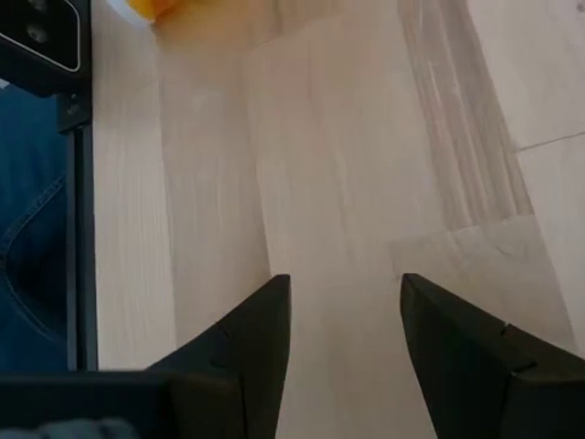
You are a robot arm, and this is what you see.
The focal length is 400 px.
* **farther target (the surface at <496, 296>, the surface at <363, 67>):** the surface at <363, 67>
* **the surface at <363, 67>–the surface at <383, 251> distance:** 7 cm
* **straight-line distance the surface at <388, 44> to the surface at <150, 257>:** 14 cm
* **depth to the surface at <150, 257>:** 18 cm
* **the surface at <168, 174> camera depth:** 19 cm
